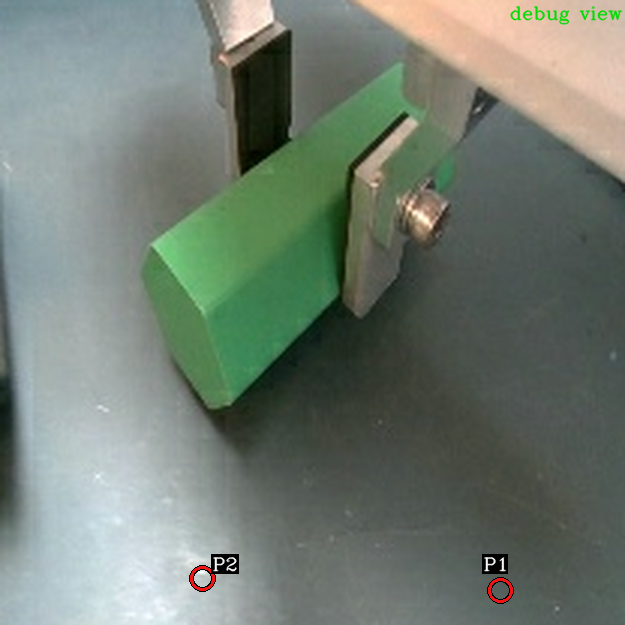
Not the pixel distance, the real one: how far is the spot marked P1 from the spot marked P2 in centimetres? 8.1 centimeters
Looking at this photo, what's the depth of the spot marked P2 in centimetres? 12.2 centimeters
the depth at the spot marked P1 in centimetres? 13.0 centimeters
